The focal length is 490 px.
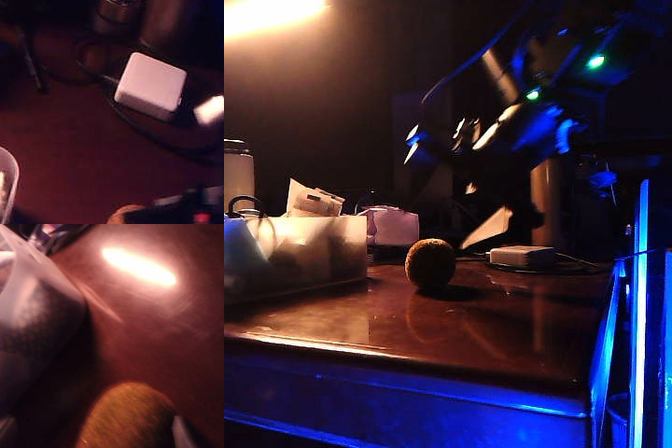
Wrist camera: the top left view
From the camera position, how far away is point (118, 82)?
0.631m

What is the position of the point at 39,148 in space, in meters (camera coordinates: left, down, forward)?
(0.082, 0.042, 0.553)

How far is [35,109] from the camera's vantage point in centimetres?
59.1

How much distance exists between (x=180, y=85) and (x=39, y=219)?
0.853 feet

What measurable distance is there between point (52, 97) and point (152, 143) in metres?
0.136

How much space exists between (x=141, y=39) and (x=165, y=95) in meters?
0.119

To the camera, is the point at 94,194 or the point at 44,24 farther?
the point at 44,24

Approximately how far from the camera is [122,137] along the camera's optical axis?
59.3 centimetres

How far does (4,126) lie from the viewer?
56.4cm

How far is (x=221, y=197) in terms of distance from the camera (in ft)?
1.218

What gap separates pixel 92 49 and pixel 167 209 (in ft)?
1.145

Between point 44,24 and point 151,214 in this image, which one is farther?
point 44,24

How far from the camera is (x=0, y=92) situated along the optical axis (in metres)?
0.596

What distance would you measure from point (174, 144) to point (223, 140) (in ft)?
0.232

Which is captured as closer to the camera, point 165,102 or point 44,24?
point 165,102

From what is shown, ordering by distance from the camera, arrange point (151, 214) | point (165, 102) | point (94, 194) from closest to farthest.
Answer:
point (151, 214) < point (94, 194) < point (165, 102)

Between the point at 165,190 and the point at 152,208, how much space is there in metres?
0.167

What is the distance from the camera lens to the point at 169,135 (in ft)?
2.007

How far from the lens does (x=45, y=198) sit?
51.1cm

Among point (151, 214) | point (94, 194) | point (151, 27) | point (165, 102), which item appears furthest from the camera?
point (151, 27)

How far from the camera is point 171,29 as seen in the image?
2.208ft

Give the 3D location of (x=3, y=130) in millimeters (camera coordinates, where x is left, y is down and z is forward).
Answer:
(123, 22, 558)

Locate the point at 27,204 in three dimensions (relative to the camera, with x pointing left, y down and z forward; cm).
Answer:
(8.8, 9.6, 50.2)
